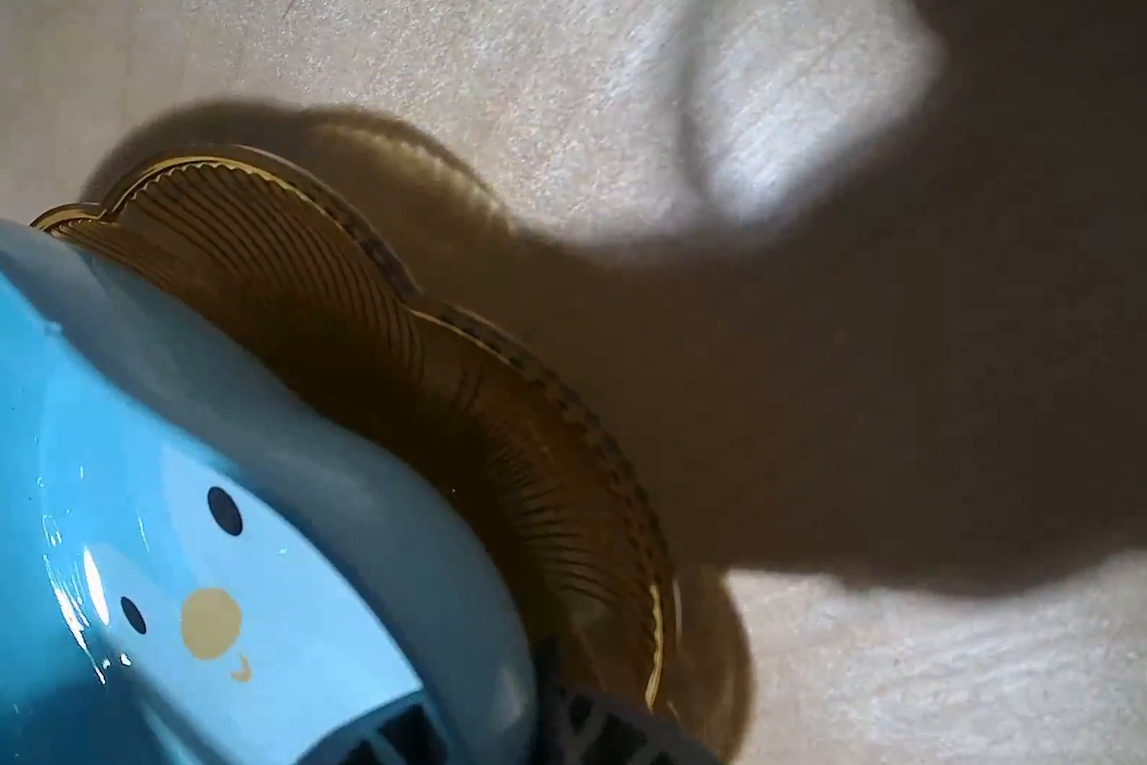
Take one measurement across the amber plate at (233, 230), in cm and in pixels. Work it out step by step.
True size ~ 14.8 cm
Opposite edges: (139, 167), (668, 616)
Size in the image = sqrt((668 - 139)**2 + (616 - 167)**2) = 694 px
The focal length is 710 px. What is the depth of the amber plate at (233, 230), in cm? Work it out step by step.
Depth = focal length * true size / size in the image = 710 * 14.8 / 694 = 15.1 cm
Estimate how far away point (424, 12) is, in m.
0.123
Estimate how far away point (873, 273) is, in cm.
10.7
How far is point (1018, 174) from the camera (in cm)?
9.2
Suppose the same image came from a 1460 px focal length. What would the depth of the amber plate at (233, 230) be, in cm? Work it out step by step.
Depth = focal length * true size / size in the image = 1460 * 14.8 / 694 = 31.1 cm
